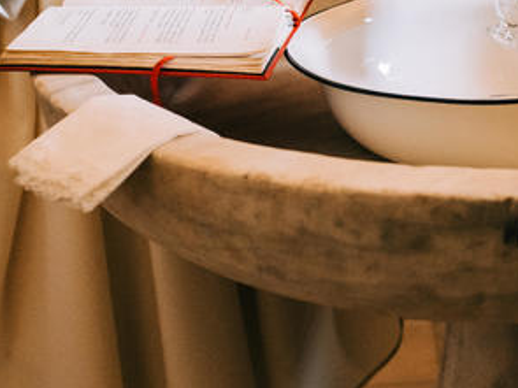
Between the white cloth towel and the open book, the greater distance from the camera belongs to the open book.
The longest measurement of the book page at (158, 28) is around 0.9 ft.
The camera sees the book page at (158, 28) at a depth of 3.9 ft.
